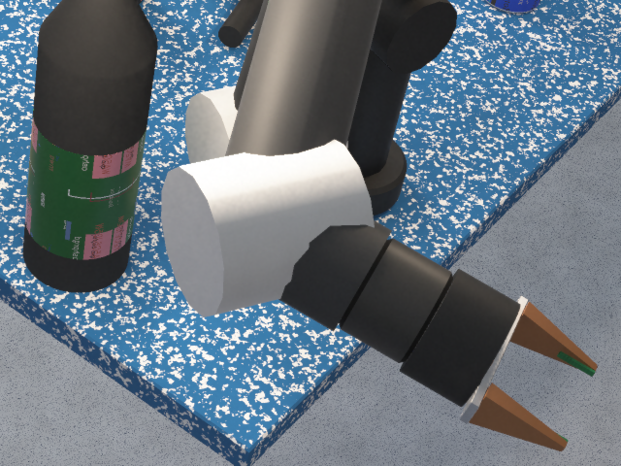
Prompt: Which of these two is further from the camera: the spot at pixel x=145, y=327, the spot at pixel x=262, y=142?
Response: the spot at pixel x=145, y=327

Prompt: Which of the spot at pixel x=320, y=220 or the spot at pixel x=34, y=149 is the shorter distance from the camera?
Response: the spot at pixel x=320, y=220

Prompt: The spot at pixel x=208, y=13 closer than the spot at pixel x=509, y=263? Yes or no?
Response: yes

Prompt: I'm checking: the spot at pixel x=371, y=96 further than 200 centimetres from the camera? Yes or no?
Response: no

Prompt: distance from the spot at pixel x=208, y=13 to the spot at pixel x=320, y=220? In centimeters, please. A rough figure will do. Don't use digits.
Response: sixty-eight centimetres

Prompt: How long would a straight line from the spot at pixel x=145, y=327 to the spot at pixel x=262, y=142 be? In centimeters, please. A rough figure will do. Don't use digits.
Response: thirty-six centimetres

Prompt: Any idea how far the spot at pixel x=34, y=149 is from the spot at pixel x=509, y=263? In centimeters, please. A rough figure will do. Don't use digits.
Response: one hundred forty-one centimetres

